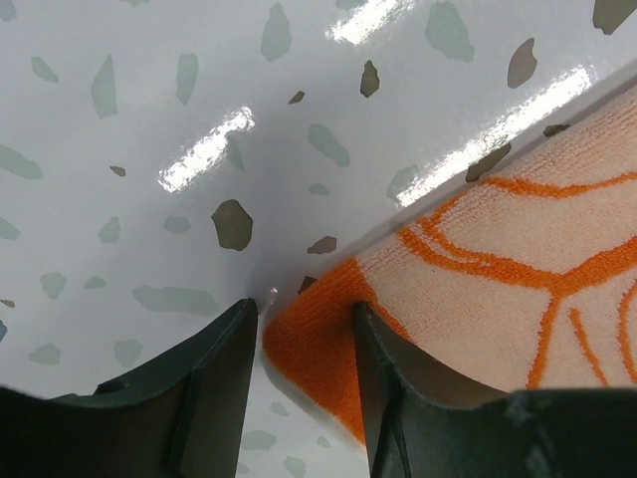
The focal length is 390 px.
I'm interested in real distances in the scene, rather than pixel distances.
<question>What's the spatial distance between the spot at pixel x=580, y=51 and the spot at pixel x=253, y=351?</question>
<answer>Estimated: 14.3cm.</answer>
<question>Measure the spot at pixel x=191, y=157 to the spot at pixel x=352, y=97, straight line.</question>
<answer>They're about 5.7cm apart.</answer>
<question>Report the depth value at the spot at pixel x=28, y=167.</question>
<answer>12.8cm or so.</answer>
